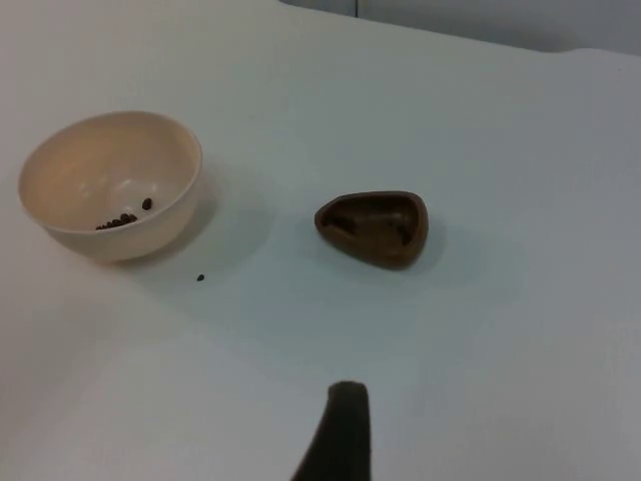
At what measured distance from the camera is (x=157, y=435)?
41.5cm

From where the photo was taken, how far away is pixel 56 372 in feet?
1.48

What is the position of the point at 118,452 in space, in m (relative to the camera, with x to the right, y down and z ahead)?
(-0.133, 0.129, 0.408)

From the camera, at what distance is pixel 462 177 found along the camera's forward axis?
57.0cm

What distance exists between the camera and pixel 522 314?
466mm

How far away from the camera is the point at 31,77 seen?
2.333 ft

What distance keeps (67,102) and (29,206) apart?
242mm

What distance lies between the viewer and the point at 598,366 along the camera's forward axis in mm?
434

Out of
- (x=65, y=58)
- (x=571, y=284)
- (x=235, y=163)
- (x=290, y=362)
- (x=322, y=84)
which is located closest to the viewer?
(x=290, y=362)

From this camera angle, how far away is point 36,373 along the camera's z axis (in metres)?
0.45

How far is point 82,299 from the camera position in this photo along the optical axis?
0.49 metres

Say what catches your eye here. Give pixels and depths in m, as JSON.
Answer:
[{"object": "cup", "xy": [373, 226], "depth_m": 0.523}, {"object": "bowl", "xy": [111, 180], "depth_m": 0.559}]

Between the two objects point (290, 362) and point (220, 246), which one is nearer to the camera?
point (290, 362)

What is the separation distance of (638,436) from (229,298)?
0.998 ft

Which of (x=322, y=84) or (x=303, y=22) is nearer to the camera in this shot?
(x=322, y=84)

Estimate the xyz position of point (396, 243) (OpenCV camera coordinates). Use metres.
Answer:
(0.065, -0.013, 0.512)

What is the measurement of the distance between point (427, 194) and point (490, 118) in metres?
0.13

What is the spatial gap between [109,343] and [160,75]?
36.3cm
